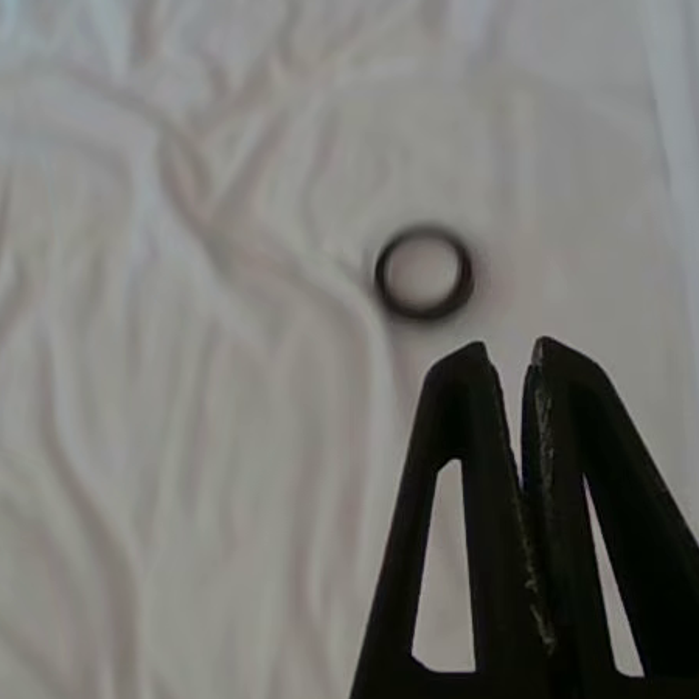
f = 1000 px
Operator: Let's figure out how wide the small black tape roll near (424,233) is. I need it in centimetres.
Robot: It's about 6 centimetres across.
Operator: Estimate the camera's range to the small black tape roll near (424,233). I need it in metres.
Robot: Around 0.57 metres.
